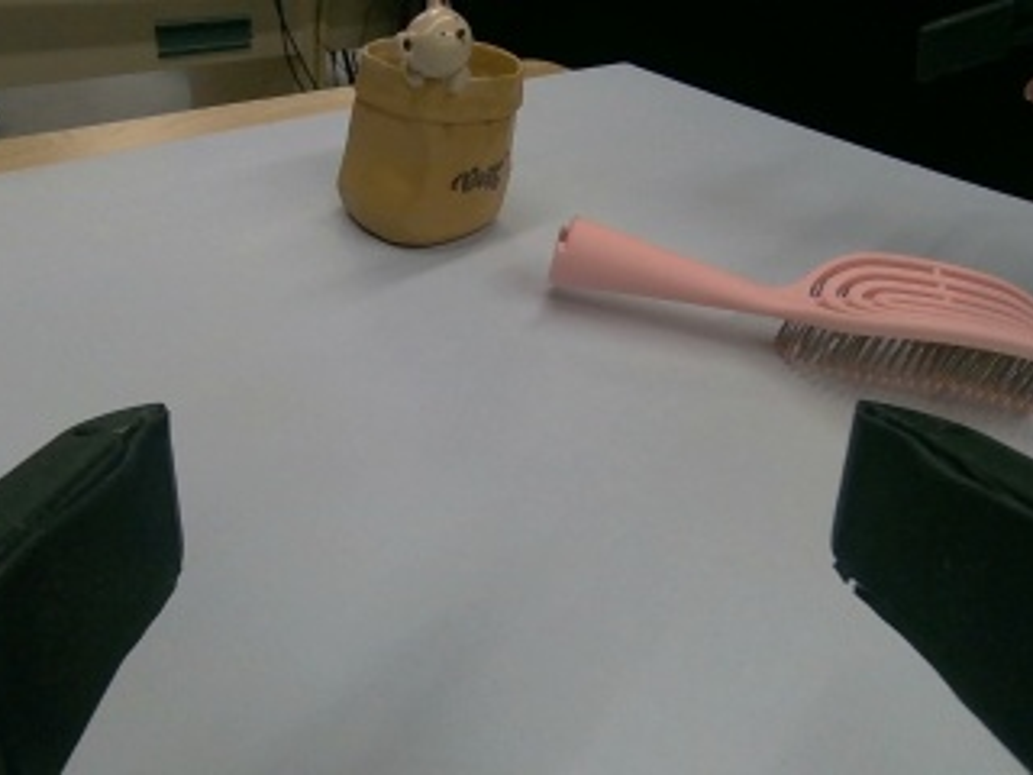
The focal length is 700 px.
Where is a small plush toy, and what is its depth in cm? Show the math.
Pixel: (434, 40)
Opposite edges: (397, 38), (471, 50)
Span in the image = sqrt((471 - 397)**2 + (50 - 38)**2) = 75 px
Physical span ~ 2.9 cm
Distance = focal length * physical span / span in the image = 700 * 2.9 / 75 = 27.1 cm
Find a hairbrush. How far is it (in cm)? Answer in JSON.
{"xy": [905, 321], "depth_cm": 27.4}
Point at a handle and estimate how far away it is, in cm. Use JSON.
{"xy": [605, 259], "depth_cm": 28.8}
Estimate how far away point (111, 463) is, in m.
0.07
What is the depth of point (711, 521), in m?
0.22
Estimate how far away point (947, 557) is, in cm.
7.3
